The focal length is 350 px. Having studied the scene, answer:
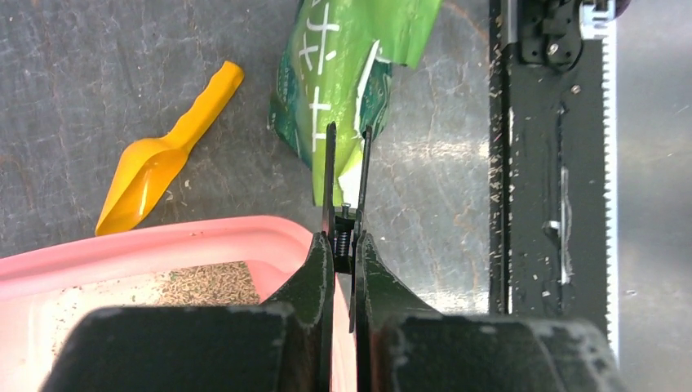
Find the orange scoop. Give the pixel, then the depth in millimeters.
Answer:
(155, 160), 361 millimeters

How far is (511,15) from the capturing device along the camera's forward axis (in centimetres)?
42.0

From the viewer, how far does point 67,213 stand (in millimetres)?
402

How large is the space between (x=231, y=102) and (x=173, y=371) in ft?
1.374

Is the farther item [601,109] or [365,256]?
[601,109]

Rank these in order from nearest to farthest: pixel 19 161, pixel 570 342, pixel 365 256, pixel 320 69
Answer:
pixel 570 342
pixel 365 256
pixel 320 69
pixel 19 161

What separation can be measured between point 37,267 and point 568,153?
54.0 centimetres

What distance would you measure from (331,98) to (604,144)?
1.190ft

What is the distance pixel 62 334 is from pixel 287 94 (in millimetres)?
378

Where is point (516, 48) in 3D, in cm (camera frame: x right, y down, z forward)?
(19.6, -17.7, 41.7)

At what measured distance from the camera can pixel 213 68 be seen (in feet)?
1.349

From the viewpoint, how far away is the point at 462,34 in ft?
1.374

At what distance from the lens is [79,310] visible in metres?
0.395

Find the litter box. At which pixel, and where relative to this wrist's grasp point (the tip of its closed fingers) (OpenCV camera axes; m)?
[163,241], offset (-0.160, 0.020, 0.153)

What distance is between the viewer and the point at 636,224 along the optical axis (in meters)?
0.410

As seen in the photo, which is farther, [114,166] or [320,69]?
[114,166]

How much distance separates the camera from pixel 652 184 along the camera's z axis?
412 mm

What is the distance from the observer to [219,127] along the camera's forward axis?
408 millimetres

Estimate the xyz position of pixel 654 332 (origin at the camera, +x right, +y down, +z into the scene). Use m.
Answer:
(0.351, 0.158, 0.406)
